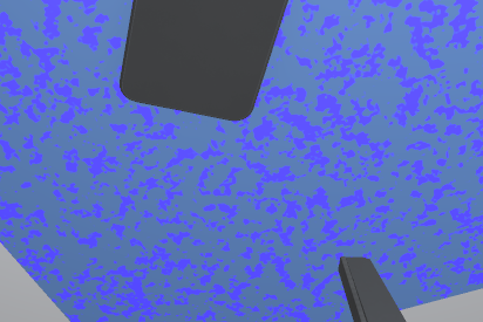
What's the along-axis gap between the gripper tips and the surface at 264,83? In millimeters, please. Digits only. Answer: 158
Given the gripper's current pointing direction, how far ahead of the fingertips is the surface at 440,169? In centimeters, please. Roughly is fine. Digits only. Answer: 16
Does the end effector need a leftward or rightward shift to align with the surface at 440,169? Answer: right
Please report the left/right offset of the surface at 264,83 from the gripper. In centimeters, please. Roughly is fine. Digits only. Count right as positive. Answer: 5
